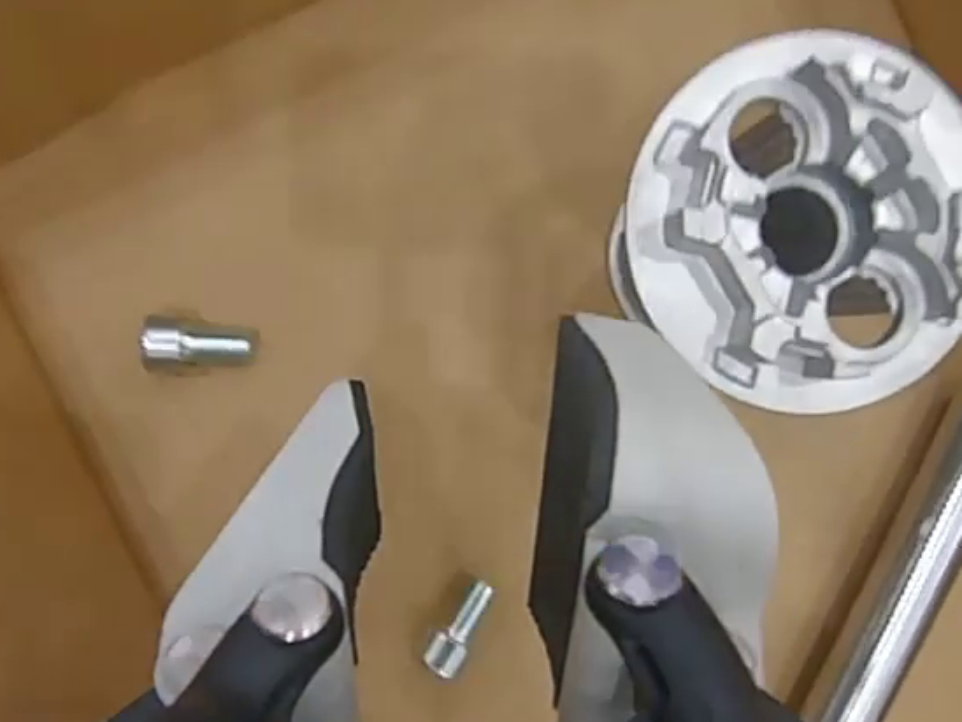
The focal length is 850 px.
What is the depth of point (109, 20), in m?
0.14
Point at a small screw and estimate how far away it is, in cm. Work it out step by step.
Position in the image: (446, 654)
Edge pixels: (434, 673), (487, 581)
Size in the image = √((487 - 434)² + (673 - 581)²) = 106 px
True size ≈ 2.2 cm
Distance from the camera = focal length · true size / size in the image = 850 · 2.2 / 106 = 17.6 cm
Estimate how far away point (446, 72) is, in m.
0.17
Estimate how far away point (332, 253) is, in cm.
17.7
